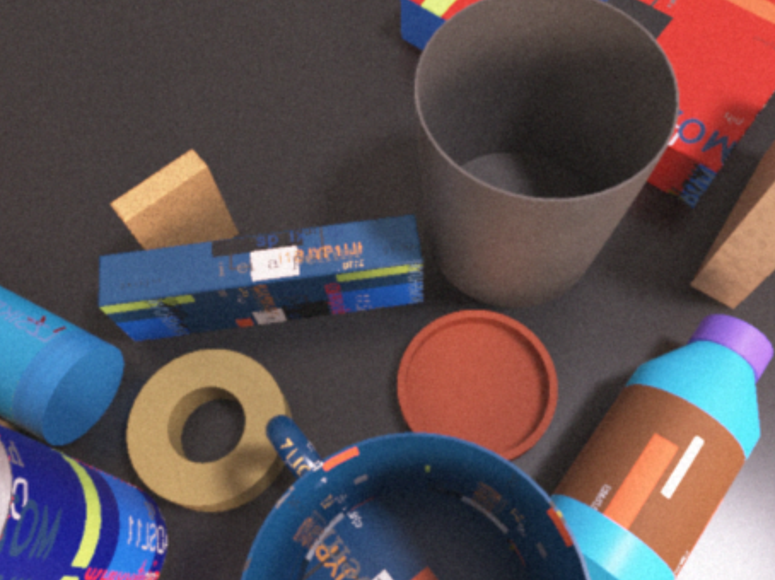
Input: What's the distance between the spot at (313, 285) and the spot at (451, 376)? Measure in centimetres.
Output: 7
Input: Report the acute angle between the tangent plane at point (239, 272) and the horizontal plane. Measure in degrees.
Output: 0
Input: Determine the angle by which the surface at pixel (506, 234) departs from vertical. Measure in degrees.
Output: 3
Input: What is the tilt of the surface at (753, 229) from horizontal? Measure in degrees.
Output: 90
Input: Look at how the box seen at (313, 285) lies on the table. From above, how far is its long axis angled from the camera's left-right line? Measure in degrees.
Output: 8
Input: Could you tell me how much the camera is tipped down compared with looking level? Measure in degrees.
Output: 66
